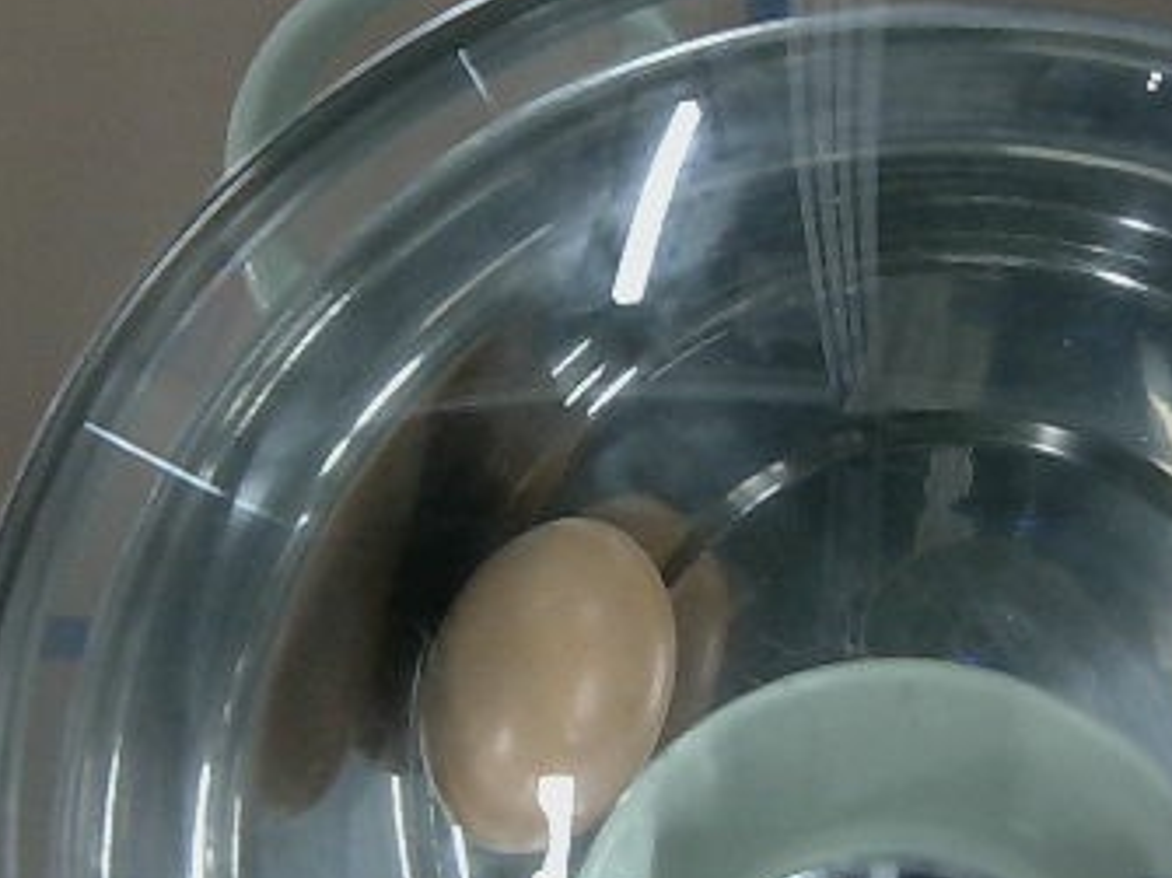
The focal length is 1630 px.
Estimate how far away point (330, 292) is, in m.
0.217
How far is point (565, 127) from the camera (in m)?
0.217
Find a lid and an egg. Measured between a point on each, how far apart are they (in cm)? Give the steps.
Lid: at (1086, 320), depth ≈ 26.1 cm
Egg: at (540, 704), depth ≈ 27.4 cm
Offset across the image ≈ 11.0 cm
Depth offset = 27.4 − 26.1 = 1.3 cm
Distance = √(offset across the image² + depth offset²) = √(11.0² + 1.3²) = 11.1 cm
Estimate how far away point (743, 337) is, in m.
0.265
